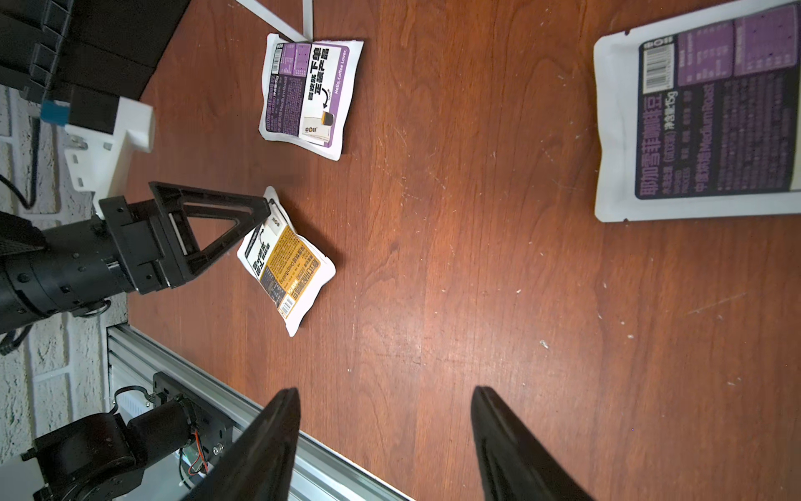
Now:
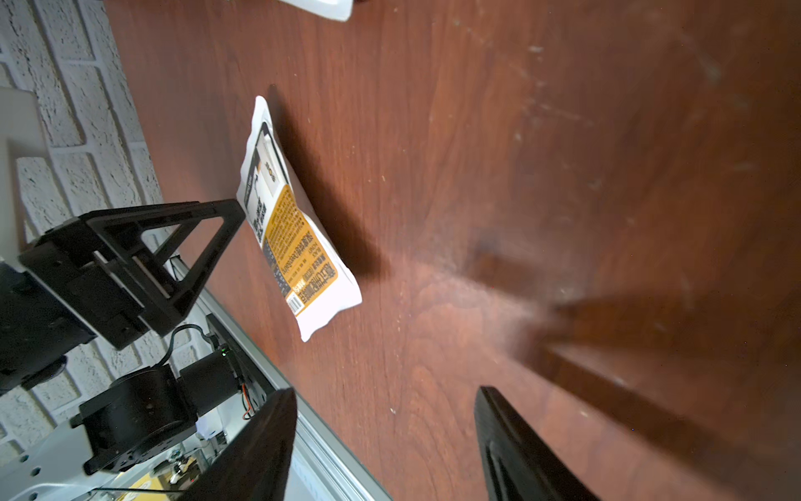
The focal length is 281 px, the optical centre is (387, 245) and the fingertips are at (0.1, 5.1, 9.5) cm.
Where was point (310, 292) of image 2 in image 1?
[301, 286]
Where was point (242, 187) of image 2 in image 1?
[247, 240]
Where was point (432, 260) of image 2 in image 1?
[372, 260]
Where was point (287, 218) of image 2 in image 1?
[287, 243]
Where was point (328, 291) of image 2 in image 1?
[313, 279]
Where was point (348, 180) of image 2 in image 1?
[329, 227]
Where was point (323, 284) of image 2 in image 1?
[310, 275]
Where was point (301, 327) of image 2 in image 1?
[288, 326]
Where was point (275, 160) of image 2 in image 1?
[279, 215]
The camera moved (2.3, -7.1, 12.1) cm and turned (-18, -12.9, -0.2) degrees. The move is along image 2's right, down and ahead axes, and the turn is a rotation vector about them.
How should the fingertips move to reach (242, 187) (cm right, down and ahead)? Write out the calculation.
In image 1: (247, 240)
Lens distortion: small
With the camera's turn undone = (247, 240) rotated by (18, 12.9, 0.2) degrees = (314, 152)
Shift in x = 314 - 242 = 72 px
Pixels from centre = 314 - 387 = -73 px
Depth = (focal length * move right - pixels from centre * move ahead) / shift = (281 * 2.3 - (-73) * 12.1) / 72 = (646.3 - (-883.3)) / 72 = 1529.6 / 72 = 21.2 cm
Right of the camera: about -10.9 cm
Down from the camera: about -4.1 cm
Offset = (right, down, depth) - fingertips = (-10.9, -4.1, 21.2) - (0.1, 5.1, 9.5) = (-11.0, -9.2, 11.7) cm
Between the fingers? no
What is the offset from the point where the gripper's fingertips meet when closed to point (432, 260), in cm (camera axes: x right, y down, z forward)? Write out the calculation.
In image 1: (372, 260)
Lens distortion: small
With the camera's turn undone = (372, 260) rotated by (18, 12.9, 0.2) degrees = (437, 169)
Shift in y = 169 - 260 = -91 px
Pixels from centre = 169 - 245 = -76 px
Depth = (focal length * move down - pixels from centre * move ahead) / shift = (281 * (-7.1) - (-76) * 12.1) / (-91) = (-1995.1 - (-919.6)) / (-91) = -1075.5 / (-91) = 11.8 cm
Right of the camera = (x - centre x) * depth / focal length = (432 - 387) * 11.8 / 281 = 1.9 cm
Down from the camera = (y - centre y) * depth / focal length = (260 - 245) * 11.8 / 281 = 0.6 cm
Offset = (right, down, depth) - fingertips = (1.9, 0.6, 11.8) - (0.1, 5.1, 9.5) = (1.8, -4.5, 2.3) cm
Between the fingers? no
